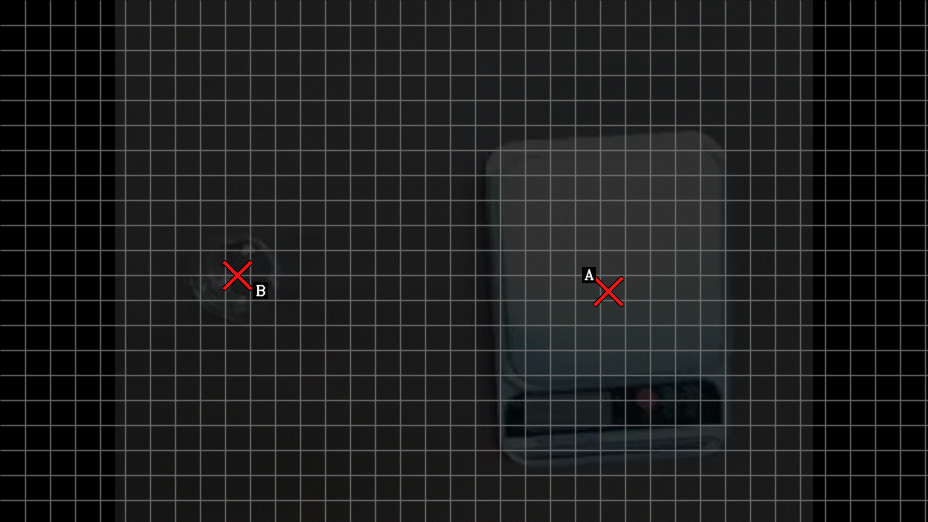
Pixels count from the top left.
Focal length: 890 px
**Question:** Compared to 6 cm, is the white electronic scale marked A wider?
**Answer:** yes

